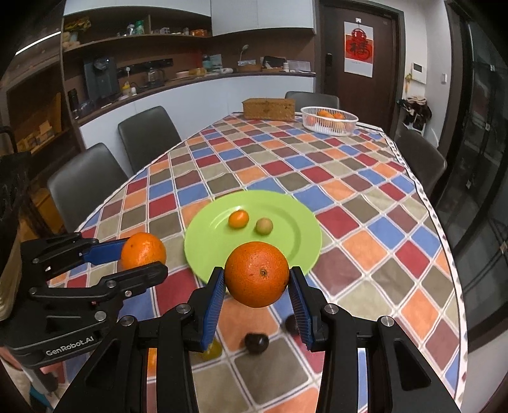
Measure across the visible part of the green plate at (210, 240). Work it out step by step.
Actual size ≈ 22.0 cm
Edge pixels: (184, 239), (319, 228)
Size in pixels = √((319 − 184)² + (239 − 228)²) = 135 px
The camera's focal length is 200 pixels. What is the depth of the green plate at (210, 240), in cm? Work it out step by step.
Distance from the camera = focal length × actual size ÷ size in pixels = 200 × 22.0 ÷ 135 = 32.6 cm
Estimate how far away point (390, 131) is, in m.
1.676
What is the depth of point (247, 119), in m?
0.893
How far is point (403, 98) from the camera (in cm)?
133.2
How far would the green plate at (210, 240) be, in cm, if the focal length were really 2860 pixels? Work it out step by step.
Distance from the camera = focal length × actual size ÷ size in pixels = 2860 × 22.0 ÷ 135 = 466.1 cm
